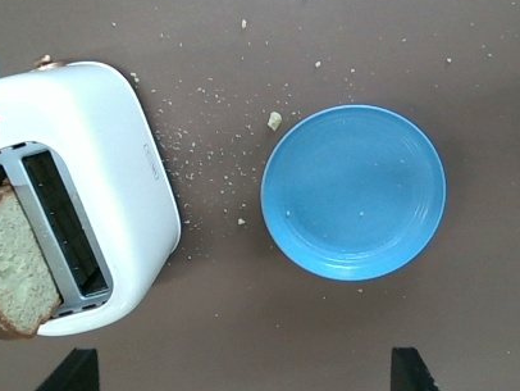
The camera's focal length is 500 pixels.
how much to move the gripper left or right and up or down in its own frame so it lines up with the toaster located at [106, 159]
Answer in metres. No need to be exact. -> It's 0.13 m left and 0.05 m up.
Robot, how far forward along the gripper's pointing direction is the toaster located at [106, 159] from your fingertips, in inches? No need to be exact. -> Around 10 in to go.
